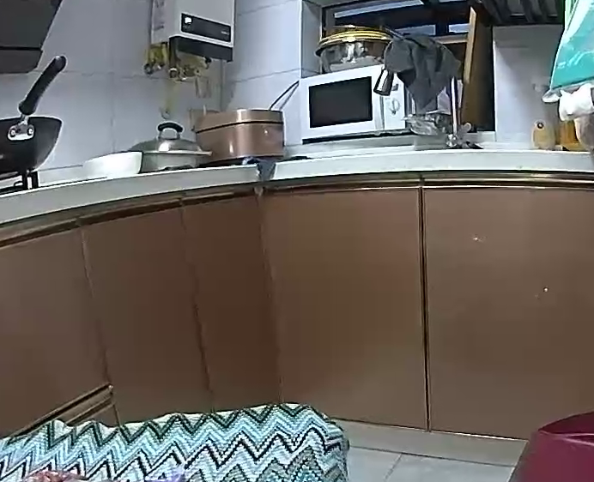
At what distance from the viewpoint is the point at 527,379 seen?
1.140m

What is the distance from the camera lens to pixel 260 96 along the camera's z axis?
2.045 meters

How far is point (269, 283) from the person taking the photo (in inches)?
57.81

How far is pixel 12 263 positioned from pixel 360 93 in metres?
1.341

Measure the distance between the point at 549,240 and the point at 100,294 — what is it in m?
0.946

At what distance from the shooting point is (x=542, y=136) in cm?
148.7

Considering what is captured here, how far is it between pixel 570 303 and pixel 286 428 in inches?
30.95

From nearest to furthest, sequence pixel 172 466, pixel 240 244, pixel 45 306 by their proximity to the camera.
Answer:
pixel 172 466, pixel 45 306, pixel 240 244

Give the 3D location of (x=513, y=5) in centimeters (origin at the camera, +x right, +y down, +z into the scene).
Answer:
(59.0, -74.7, 139.9)

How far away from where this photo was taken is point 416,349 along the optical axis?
1277 mm

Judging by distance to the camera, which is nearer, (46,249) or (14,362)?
(14,362)

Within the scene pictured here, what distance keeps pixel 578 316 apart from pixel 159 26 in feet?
5.340

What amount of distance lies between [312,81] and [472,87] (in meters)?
0.604

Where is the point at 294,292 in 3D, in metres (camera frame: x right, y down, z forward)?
(-0.006, 0.139, 1.433)

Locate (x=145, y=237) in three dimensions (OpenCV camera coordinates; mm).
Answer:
(-318, -17, 1078)

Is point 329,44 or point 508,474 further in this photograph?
point 329,44

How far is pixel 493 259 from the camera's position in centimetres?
114.9

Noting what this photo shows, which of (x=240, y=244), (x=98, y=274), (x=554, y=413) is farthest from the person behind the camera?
(x=240, y=244)

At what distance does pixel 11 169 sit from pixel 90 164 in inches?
15.90

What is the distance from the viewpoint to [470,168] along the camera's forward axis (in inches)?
45.15

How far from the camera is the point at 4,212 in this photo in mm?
779

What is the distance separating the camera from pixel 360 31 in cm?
186.1

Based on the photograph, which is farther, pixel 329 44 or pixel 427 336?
pixel 329 44
